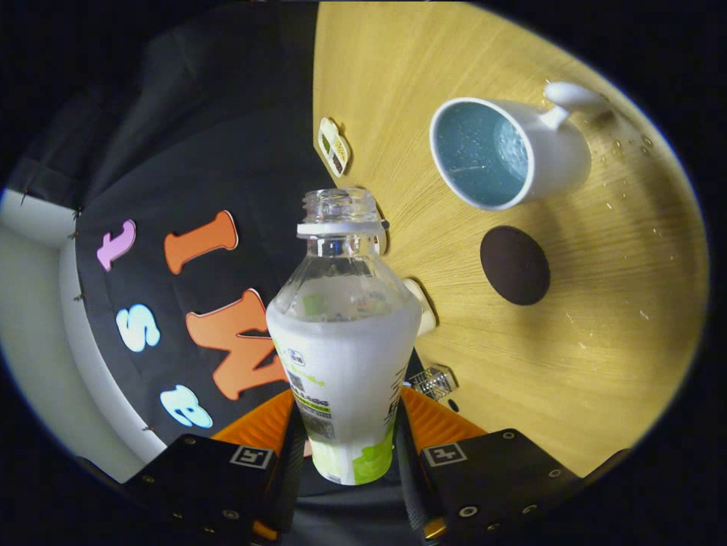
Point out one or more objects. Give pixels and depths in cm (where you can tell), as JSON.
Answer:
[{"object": "table", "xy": [615, 341]}, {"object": "bottle", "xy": [342, 341], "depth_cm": 7.1}]

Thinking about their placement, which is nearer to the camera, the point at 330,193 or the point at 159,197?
the point at 330,193

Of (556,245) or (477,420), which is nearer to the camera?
(556,245)

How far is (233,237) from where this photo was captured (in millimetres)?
721

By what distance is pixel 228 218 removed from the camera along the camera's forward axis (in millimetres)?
727

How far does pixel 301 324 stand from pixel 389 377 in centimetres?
4.1

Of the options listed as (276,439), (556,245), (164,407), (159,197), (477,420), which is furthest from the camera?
(159,197)

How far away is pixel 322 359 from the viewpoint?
7.4 cm

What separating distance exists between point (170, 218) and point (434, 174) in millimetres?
906

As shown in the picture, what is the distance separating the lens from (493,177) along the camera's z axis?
0.137 meters

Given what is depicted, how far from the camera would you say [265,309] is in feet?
2.277

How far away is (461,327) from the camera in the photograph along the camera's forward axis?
363 mm

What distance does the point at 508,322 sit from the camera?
253 mm

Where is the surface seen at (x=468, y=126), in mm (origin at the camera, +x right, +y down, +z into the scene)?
(68, -107, 120)

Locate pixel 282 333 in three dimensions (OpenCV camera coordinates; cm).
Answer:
(-2.6, 2.2, 7.5)

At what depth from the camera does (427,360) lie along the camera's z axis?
58.3 centimetres

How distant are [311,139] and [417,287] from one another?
778mm
